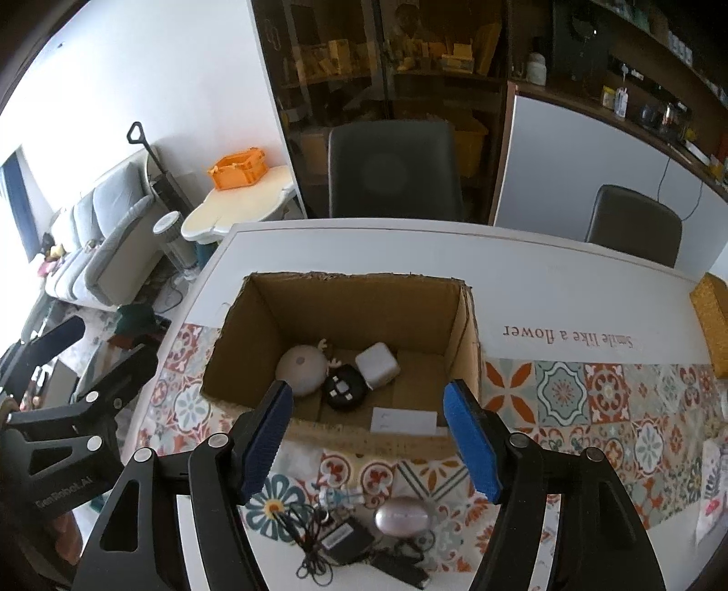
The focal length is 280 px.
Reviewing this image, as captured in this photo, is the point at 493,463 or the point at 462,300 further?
the point at 462,300

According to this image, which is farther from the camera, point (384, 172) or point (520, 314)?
point (384, 172)

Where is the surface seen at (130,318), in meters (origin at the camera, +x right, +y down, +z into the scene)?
(-0.479, 0.012, 0.415)

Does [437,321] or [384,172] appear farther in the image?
[384,172]

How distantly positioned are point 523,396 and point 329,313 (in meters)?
0.28

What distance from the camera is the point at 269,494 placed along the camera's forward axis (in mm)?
283

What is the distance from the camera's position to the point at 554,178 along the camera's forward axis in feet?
2.42

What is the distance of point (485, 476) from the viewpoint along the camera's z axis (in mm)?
69

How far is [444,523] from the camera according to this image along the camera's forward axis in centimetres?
24.7

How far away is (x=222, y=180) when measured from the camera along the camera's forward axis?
4.109ft

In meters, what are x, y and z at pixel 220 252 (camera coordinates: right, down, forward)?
(-0.338, -0.138, 0.570)

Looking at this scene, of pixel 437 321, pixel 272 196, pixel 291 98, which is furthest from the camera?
pixel 272 196

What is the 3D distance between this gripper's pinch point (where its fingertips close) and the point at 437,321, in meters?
0.19

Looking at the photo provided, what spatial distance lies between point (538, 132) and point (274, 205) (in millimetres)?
1074

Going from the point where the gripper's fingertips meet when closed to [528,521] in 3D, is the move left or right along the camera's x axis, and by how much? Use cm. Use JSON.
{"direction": "right", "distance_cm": 3.7}

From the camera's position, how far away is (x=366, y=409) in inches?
13.11

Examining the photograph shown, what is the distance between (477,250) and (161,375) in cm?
62.7

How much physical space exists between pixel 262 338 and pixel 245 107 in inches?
57.13

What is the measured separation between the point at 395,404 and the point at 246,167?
1.37 m

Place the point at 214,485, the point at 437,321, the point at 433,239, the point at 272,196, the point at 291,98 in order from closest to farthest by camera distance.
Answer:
the point at 214,485 → the point at 437,321 → the point at 433,239 → the point at 291,98 → the point at 272,196

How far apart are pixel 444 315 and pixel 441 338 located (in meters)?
0.05

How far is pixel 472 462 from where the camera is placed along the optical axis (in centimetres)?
8.0

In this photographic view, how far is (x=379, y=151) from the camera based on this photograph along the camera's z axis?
0.71 metres

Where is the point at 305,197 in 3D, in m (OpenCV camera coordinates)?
(-0.288, -0.536, 1.198)

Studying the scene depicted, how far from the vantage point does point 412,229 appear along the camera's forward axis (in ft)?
1.75

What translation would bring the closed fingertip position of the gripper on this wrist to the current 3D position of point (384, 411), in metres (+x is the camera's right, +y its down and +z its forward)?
(0.018, 0.084, 0.199)

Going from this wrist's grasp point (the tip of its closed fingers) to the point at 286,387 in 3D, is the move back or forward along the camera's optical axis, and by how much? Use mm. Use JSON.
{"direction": "back", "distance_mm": 20}
